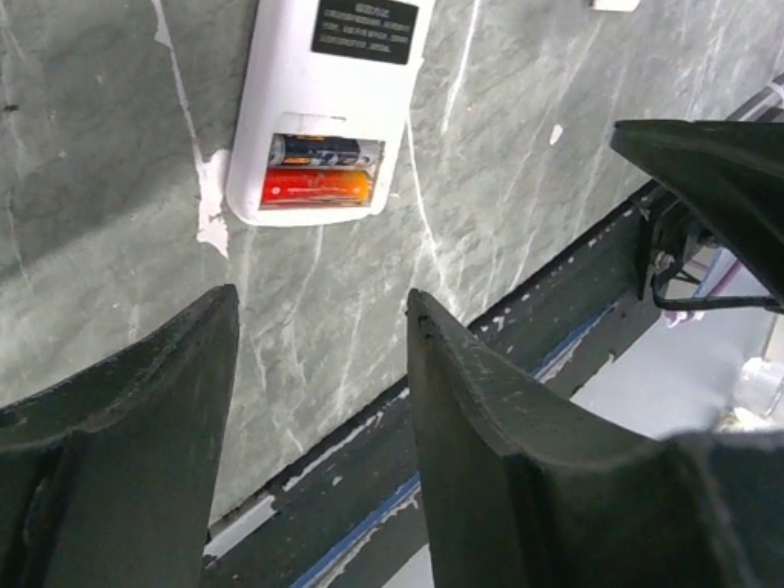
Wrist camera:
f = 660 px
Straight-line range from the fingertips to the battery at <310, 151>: 5.4 centimeters.
